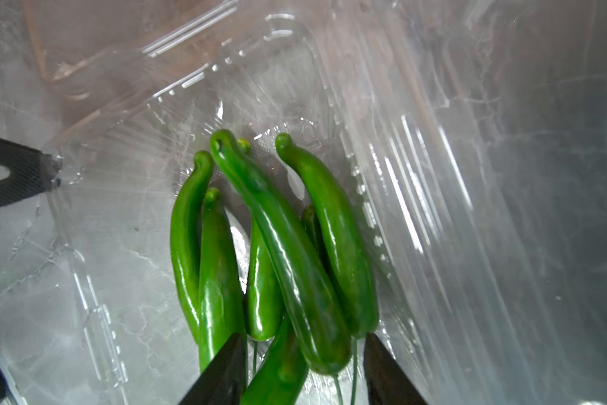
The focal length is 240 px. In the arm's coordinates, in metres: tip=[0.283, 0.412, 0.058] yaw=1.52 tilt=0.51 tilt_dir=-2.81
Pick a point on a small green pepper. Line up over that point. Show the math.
Small green pepper: at (351, 268)
Going straight down, the gripper lands at: (306, 342)
Offset right in the image ≈ 0.018 m
Offset up in the image ≈ 0.027 m
Image right, in the arm's axes = (cos(yaw), sin(yaw)) = (cos(1.52), sin(1.52)) = (0.051, 0.999)
Image up, in the arm's axes = (-sin(yaw), cos(yaw)) = (-0.999, 0.051)
Move = offset right · image right + offset up · image up = 0.018 · (0.051, 0.999) + 0.027 · (-0.999, 0.051) = (-0.026, 0.019) m
Target = tip + move = (0.283, 0.412) + (-0.026, 0.019) = (0.257, 0.431) m
Distance to move = √((-0.026)² + 0.019²) = 0.032 m
Lined up already (within 0.02 m)? 0.032 ≥ 0.02, so no
